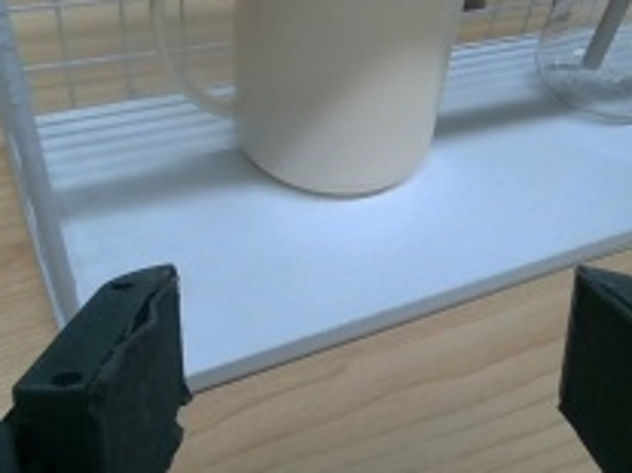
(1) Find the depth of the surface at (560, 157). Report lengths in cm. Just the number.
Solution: 30.7
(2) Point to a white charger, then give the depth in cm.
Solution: Not in view.
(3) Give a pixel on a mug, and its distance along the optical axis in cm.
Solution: (334, 47), 22.5 cm
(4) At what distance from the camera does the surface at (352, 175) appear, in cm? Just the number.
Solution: 26.0
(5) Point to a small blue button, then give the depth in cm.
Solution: Small blue button not found.
